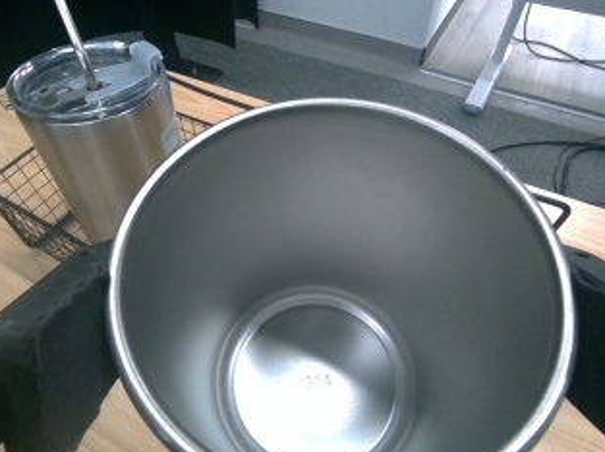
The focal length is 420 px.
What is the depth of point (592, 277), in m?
0.074
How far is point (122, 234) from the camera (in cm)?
7.9
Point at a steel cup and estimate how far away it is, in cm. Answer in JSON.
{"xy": [335, 290], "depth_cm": 12.8}
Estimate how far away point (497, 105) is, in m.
1.552
